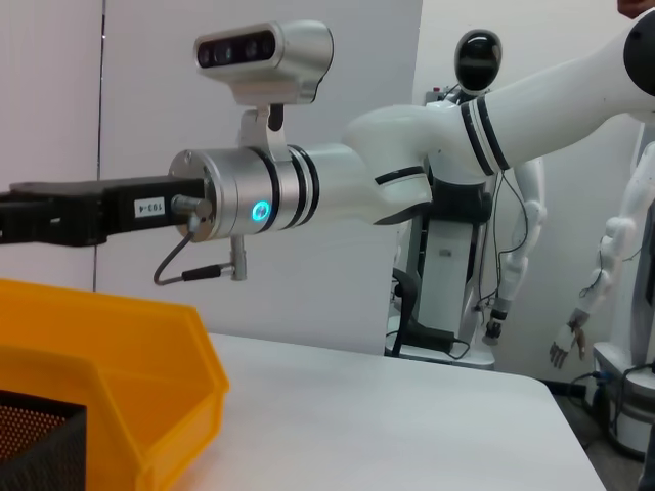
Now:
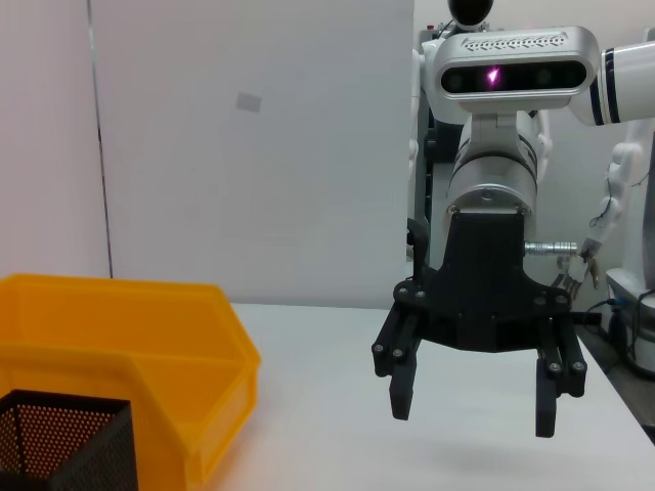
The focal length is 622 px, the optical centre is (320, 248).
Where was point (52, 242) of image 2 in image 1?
[38, 254]
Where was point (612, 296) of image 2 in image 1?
[598, 369]
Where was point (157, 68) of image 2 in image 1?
[162, 95]
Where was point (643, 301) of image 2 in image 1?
[628, 376]
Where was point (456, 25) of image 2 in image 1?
[462, 89]
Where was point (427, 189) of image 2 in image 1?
[421, 245]
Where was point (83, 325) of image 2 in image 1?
[55, 335]
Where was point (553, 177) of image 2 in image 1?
[546, 245]
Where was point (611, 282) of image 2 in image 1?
[598, 355]
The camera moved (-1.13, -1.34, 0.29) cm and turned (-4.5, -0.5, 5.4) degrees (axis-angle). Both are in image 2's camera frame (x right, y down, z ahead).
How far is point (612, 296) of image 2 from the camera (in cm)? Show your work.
In image 1: (598, 369)
Lens distortion: small
Without the rotation = (598, 369) rotated by (4.5, 0.5, -5.4) degrees = (609, 293)
Disparity in x = 609 - 612 = -3 px, too small to triangulate
Depth ≈ 264.2 cm
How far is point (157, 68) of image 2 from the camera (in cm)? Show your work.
In image 1: (162, 95)
Lens distortion: small
Without the rotation = (162, 95) rotated by (4.5, 0.5, -5.4) degrees = (148, 58)
Disparity in y = 58 - 68 = -10 px
Pixels from centre = 58 - 248 = -190 px
Depth = (focal length * move down - pixels from centre * move ahead) / disparity = (622 * (-1.34) - (-190) * 0.29) / (-10) = (-833.48 - (-55.1)) / (-10) = -778.38 / (-10) = 77.8 cm
